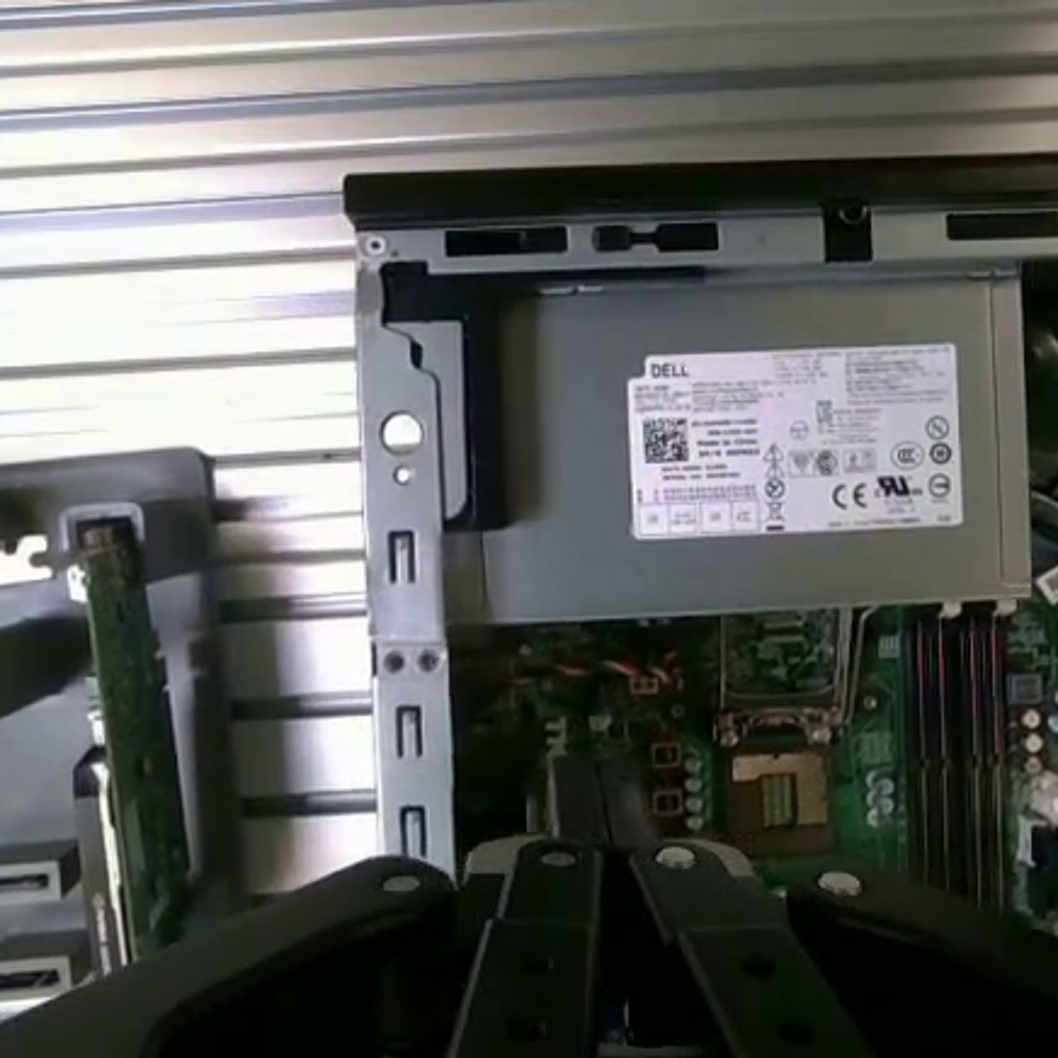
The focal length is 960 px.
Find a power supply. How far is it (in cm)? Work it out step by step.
Position in the image: (770, 471)
Edges: (500, 455), (1024, 431)
Size in pixels = √((1024 − 500)² + (455 − 431)²) = 525 px
True size ≈ 12.2 cm
Depth = focal length × true size ÷ size in pixels = 960 × 12.2 ÷ 525 = 22.3 cm
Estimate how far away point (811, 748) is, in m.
0.366
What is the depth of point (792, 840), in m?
0.367
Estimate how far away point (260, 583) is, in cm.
37.6
